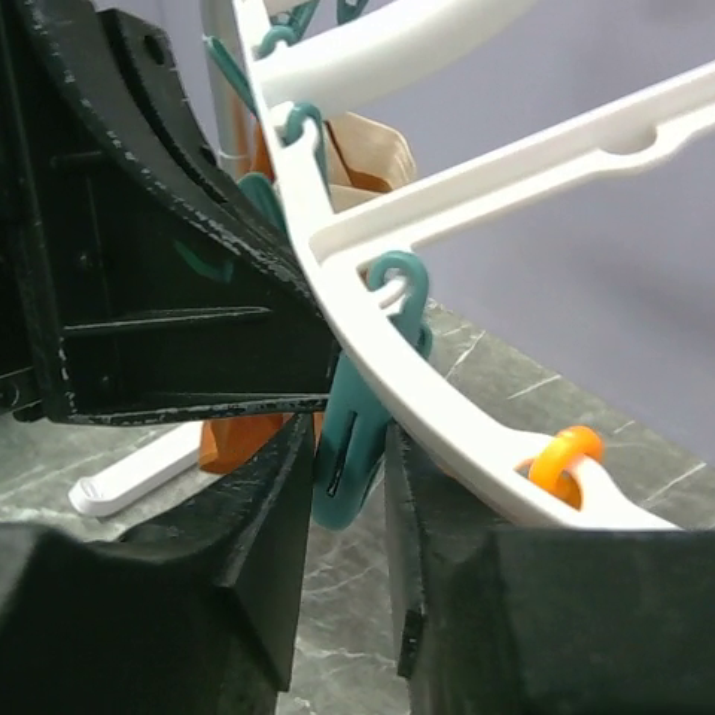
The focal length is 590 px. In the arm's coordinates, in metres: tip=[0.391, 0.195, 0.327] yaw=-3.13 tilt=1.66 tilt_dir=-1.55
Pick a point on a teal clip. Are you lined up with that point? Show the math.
Teal clip: pixel (355, 434)
Going straight down, the gripper lands at: (347, 427)
Error right in the image ≈ 0.003 m
Error up in the image ≈ -0.011 m
Image right, in the arm's axes = (cos(yaw), sin(yaw)) = (cos(-3.13), sin(-3.13)) = (-1.000, -0.012)
Image up, in the arm's axes = (-sin(yaw), cos(yaw)) = (0.012, -1.000)
Move = error right * image right + error up * image up = 0.003 * (-1.000, -0.012) + (-0.011) * (0.012, -1.000) = (-0.003, 0.011) m
New position = tip + move = (0.391, 0.195) + (-0.003, 0.011) = (0.388, 0.206) m
Length of the move = sqrt((-0.003)^2 + 0.011^2) = 0.011 m
Lined up (within 0.02 m)? 0.011 < 0.02, so yes
